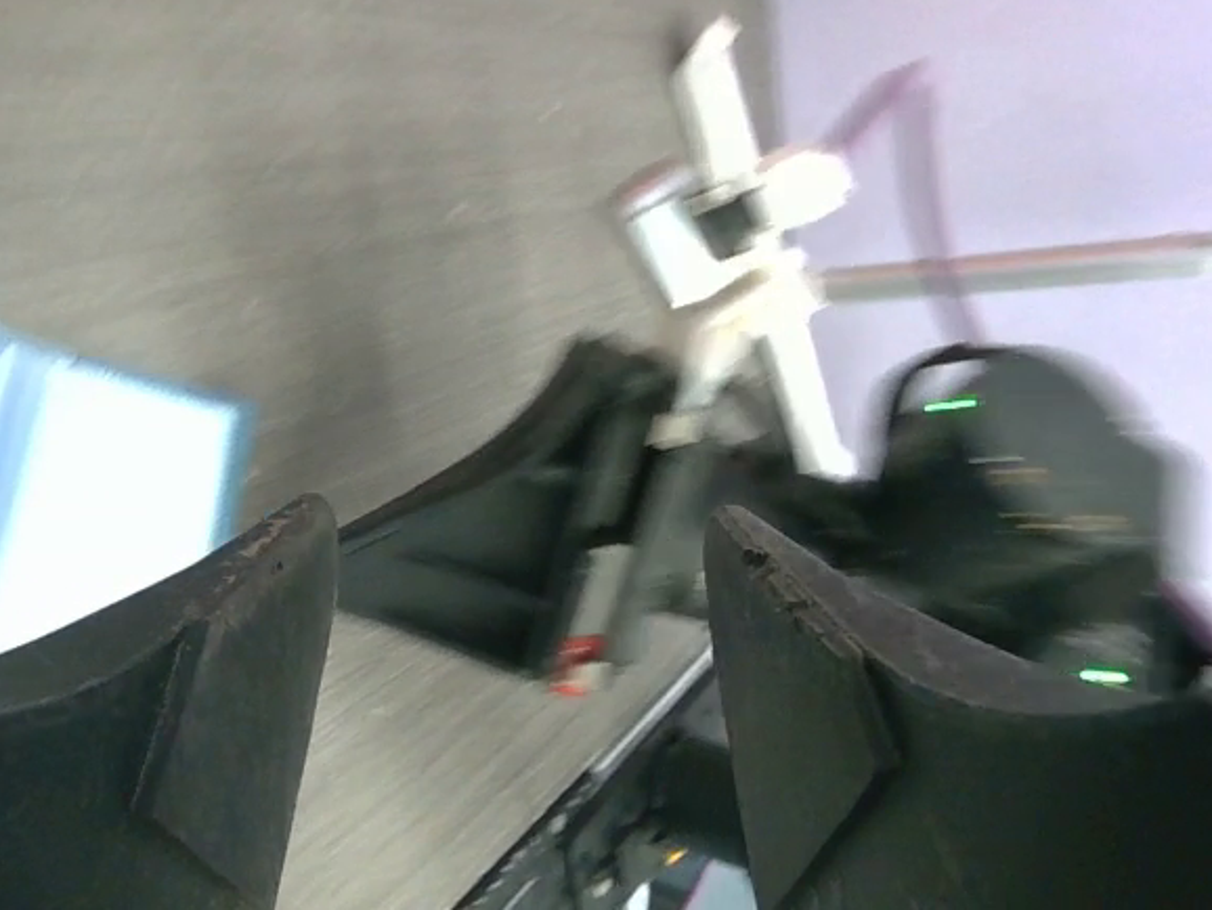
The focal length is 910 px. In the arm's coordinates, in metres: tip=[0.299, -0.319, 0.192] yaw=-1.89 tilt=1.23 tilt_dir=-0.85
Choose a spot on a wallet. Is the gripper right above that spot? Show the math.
Wallet: pixel (61, 514)
Where the gripper would land: (53, 506)
Offset right in the image ≈ 0.003 m
Offset up in the image ≈ -0.002 m
Image right, in the arm's axes = (cos(yaw), sin(yaw)) = (cos(-1.89), sin(-1.89)) = (-0.314, -0.949)
Image up, in the arm's axes = (-sin(yaw), cos(yaw)) = (0.949, -0.314)
Move = offset right × image right + offset up × image up = 0.003 × (-0.314, -0.949) + (-0.002) × (0.949, -0.314) = (-0.003, -0.002) m
Goal = tip + move = (0.299, -0.319) + (-0.003, -0.002) = (0.296, -0.321) m
Distance to move = √((-0.003)² + (-0.002)²) = 0.004 m
Lined up (within 0.02 m)? 0.004 < 0.02, so yes
